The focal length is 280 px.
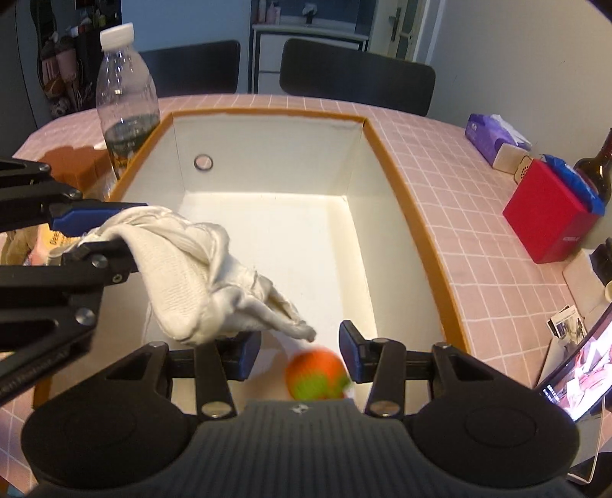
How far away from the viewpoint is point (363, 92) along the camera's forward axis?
0.638 metres

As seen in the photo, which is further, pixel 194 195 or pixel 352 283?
pixel 194 195

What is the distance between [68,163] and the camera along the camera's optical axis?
226 mm

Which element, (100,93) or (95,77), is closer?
(100,93)

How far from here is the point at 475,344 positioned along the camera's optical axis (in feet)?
0.798

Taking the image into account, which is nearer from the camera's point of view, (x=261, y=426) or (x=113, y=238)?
(x=261, y=426)

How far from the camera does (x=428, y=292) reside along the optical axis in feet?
0.532

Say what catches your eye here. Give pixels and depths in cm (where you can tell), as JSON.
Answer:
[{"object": "purple tissue pack", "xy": [493, 134], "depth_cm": 47.5}, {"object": "water bottle", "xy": [124, 96]}, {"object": "white knitted glove", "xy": [191, 276], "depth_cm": 10.5}, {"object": "lit phone", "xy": [581, 368]}, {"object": "brown block", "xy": [73, 161], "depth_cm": 23.1}, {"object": "red box", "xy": [547, 222], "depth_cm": 29.9}]

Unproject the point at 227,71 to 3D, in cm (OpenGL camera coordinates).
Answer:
(-18.5, 46.4, -58.5)

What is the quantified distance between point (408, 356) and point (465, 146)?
634mm

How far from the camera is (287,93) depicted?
0.670 m

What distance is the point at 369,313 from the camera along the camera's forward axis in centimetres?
25.8

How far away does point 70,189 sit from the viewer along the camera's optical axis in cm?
10.4

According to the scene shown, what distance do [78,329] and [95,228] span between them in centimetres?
6.3

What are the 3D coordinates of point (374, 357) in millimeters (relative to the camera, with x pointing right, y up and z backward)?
(27, -37, -100)

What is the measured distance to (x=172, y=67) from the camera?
21.95 inches

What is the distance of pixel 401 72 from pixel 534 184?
1.561 feet

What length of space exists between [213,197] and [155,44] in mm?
1893
